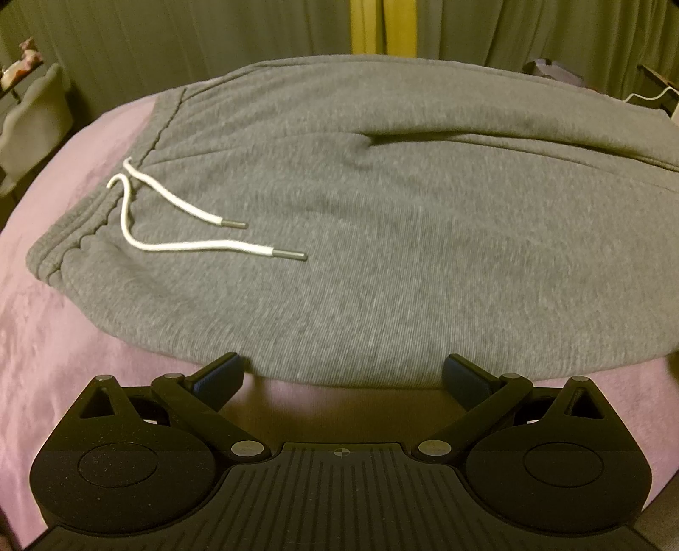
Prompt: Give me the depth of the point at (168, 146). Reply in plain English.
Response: Approximately 29.1 cm.

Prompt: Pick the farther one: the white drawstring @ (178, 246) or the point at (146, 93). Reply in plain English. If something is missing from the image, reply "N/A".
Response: The point at (146, 93) lies farther out.

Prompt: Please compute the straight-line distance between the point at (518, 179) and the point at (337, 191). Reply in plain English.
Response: Straight line: 14.2 cm.

